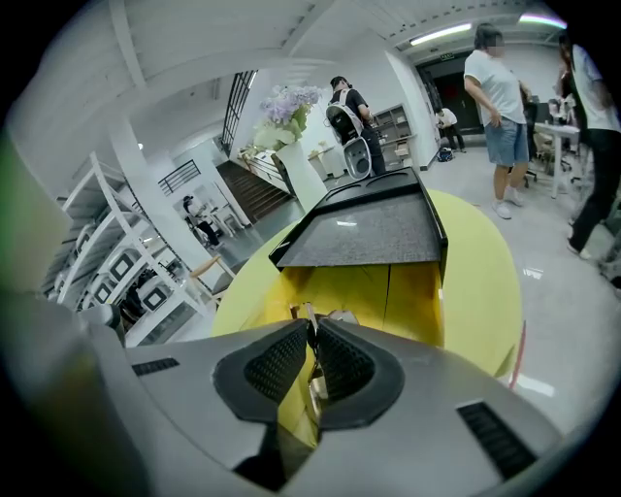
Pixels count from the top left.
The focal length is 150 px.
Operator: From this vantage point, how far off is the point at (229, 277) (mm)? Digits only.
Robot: 1238
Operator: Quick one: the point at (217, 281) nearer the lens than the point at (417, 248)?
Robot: Nope.
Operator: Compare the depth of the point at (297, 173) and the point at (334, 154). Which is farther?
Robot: point at (334, 154)
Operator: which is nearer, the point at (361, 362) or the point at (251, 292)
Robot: point at (361, 362)
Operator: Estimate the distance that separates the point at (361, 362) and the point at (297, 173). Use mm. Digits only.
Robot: 436
